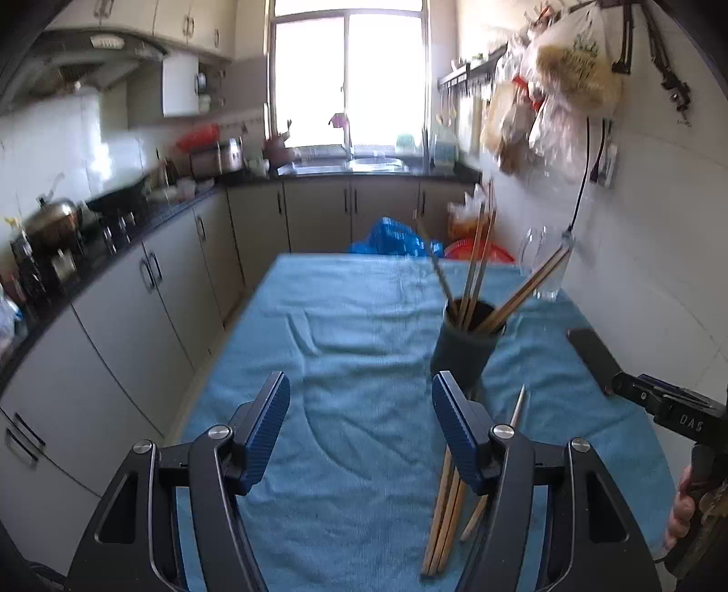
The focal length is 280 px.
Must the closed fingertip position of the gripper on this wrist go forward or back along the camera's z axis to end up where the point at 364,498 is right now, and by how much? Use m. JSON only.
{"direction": "forward", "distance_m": 0.103}

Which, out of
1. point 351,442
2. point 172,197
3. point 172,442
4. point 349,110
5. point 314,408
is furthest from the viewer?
point 349,110

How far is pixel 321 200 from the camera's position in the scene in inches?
57.27

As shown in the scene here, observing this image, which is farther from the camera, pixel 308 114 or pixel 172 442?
pixel 308 114

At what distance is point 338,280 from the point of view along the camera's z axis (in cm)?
57.8

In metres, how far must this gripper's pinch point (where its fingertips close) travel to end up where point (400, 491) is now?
0.197

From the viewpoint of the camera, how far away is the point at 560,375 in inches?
14.18

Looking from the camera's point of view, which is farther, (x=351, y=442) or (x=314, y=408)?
(x=314, y=408)

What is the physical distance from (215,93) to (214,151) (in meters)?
0.785

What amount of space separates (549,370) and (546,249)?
0.281 m

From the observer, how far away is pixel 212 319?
4.508 feet

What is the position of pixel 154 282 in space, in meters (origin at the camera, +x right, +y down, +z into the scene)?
(-0.812, -0.084, 0.874)

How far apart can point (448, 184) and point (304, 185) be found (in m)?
0.783

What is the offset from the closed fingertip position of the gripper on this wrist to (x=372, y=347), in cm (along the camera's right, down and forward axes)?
(1.6, 3.1, 29.0)

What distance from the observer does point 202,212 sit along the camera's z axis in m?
1.192

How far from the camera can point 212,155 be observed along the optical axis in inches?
49.37

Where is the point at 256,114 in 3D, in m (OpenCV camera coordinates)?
(-0.762, -1.366, 1.587)

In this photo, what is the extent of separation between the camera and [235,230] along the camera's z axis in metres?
1.558

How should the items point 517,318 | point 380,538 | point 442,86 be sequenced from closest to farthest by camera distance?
point 380,538
point 517,318
point 442,86

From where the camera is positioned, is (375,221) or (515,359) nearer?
(515,359)

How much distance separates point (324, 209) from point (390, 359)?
49.82 inches

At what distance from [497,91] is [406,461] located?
1367mm

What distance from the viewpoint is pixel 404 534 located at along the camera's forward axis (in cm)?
19.9

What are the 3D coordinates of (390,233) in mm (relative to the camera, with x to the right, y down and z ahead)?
(104, -257, 1000)

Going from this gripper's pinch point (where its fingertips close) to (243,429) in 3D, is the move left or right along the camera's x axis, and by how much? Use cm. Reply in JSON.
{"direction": "left", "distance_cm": 3.7}

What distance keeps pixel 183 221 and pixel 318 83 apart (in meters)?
1.420

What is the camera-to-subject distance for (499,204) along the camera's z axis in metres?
1.151
